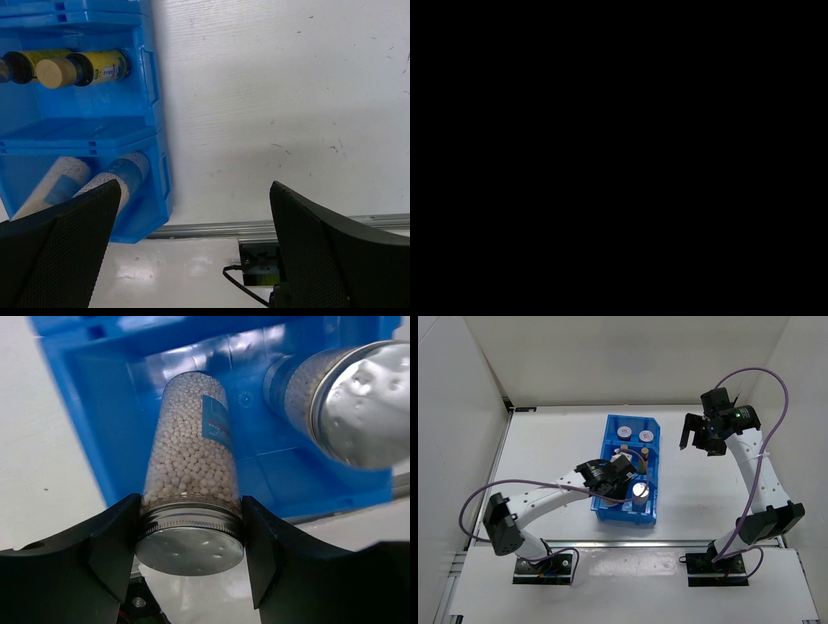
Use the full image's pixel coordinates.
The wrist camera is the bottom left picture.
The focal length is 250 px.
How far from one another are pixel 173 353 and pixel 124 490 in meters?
0.143

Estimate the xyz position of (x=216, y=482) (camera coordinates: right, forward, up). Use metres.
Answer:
(0.009, 0.130, -0.006)

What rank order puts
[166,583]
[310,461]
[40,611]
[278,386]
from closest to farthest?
[40,611] → [278,386] → [310,461] → [166,583]

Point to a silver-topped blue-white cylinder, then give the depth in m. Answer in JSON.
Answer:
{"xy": [192, 444], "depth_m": 0.145}

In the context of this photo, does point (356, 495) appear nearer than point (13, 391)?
Yes

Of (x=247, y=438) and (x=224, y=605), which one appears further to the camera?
(x=224, y=605)

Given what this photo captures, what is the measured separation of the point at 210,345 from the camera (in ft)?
0.790

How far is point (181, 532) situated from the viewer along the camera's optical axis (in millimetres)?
110

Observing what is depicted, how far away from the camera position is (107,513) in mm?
110

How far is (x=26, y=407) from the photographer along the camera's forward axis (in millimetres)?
276

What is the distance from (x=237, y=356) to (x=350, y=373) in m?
0.147

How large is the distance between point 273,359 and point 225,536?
0.199 meters

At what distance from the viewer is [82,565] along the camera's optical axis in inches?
2.99

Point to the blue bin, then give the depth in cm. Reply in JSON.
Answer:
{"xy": [83, 412], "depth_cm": 16.3}

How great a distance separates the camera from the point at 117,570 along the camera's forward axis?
0.106 metres

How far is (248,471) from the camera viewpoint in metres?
0.266

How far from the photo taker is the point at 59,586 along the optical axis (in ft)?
0.210

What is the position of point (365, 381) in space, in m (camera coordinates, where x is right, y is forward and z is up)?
(0.077, 0.116, 0.042)

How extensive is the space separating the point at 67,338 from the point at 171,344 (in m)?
0.095
